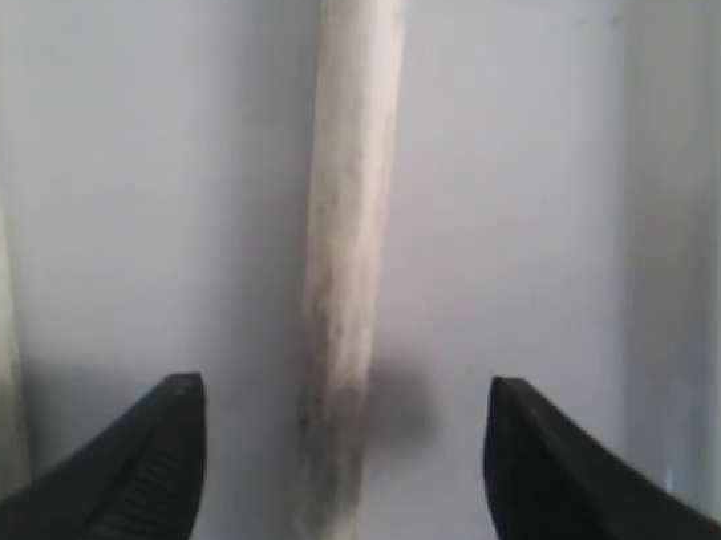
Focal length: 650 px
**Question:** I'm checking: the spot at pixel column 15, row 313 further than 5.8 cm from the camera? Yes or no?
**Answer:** Yes.

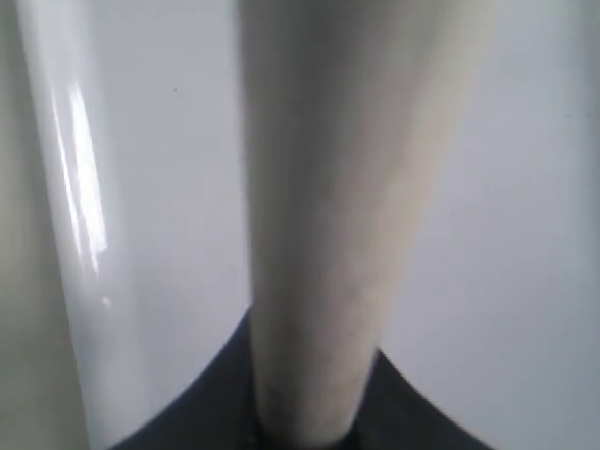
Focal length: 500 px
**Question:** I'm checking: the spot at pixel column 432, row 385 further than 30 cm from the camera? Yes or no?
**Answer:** No.

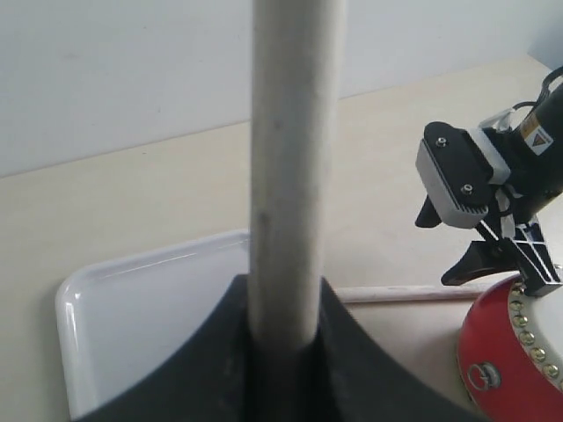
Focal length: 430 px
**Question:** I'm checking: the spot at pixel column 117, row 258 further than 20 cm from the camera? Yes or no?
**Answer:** Yes.

